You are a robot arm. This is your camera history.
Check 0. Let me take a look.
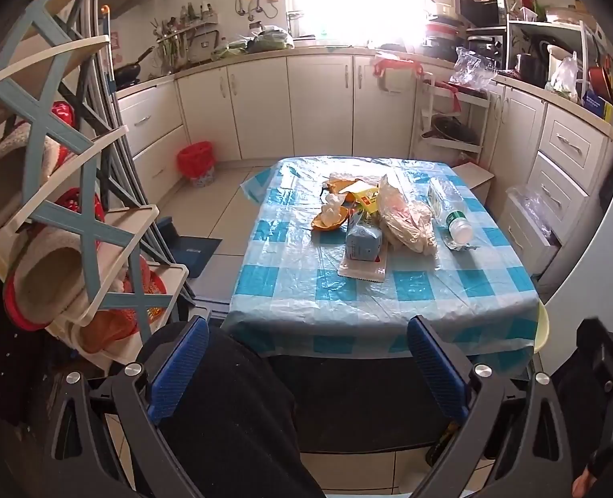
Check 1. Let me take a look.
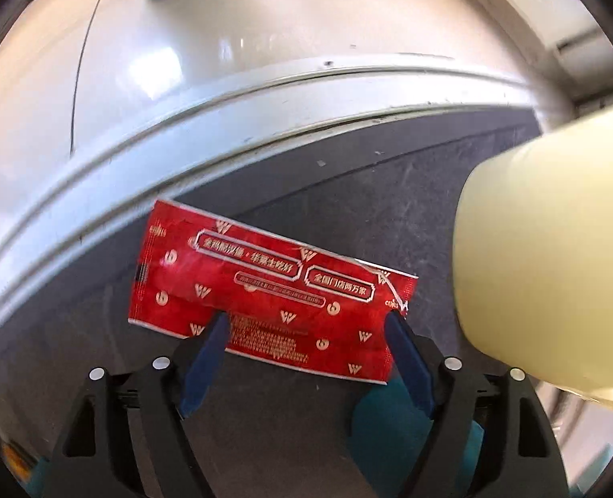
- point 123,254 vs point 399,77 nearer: point 123,254
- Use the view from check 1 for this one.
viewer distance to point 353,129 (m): 0.156
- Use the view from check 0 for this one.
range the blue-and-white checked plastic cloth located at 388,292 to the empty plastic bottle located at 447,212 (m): 0.200
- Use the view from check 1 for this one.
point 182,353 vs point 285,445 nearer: point 182,353
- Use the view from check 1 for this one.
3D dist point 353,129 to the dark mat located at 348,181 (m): 0.040
